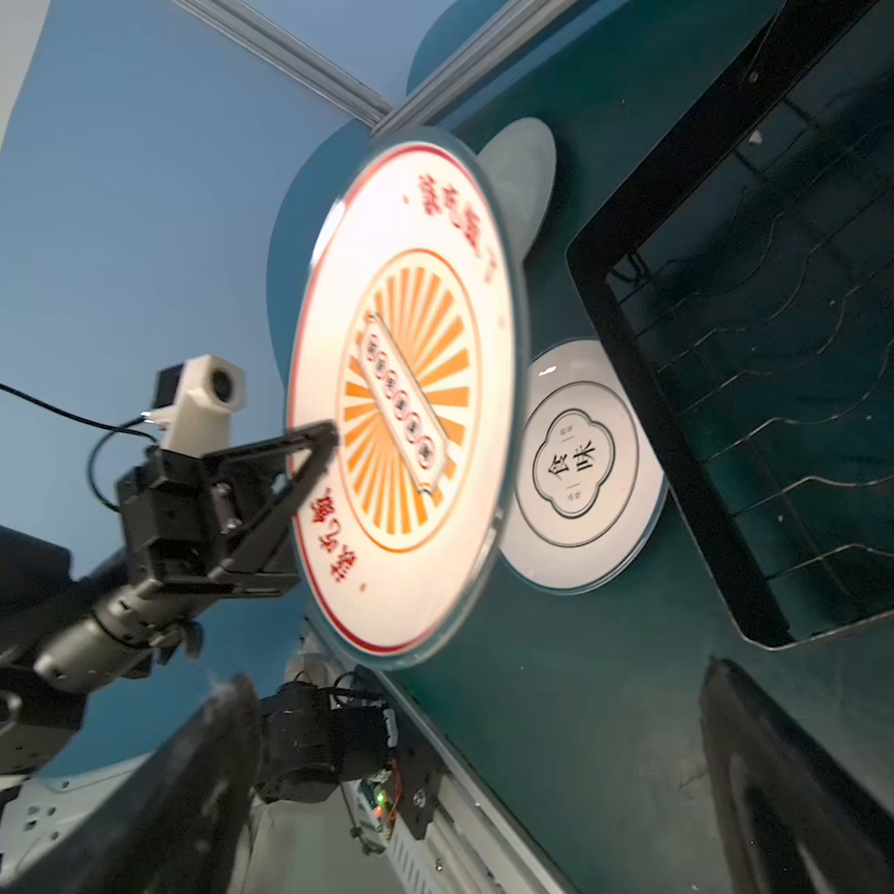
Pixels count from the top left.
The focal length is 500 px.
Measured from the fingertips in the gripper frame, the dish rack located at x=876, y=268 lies 23 centimeters right, 3 centimeters up and 22 centimeters forward.
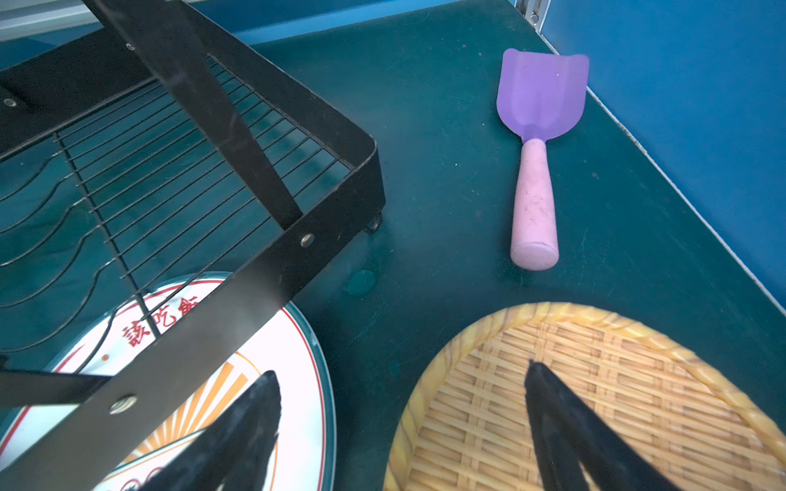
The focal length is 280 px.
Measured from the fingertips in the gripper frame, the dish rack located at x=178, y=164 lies 19 centimeters left, 2 centimeters up and 18 centimeters forward.
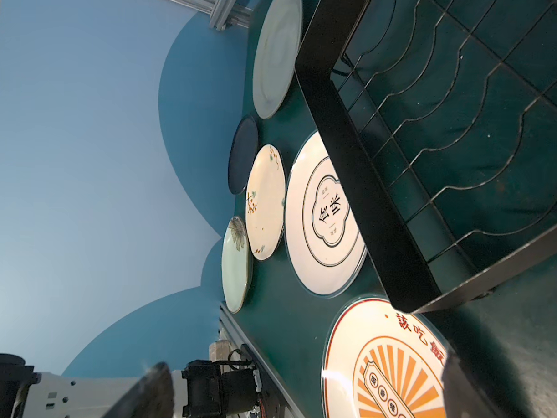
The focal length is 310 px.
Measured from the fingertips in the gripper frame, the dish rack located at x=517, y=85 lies 15 centimeters right, 6 centimeters up and 15 centimeters forward.
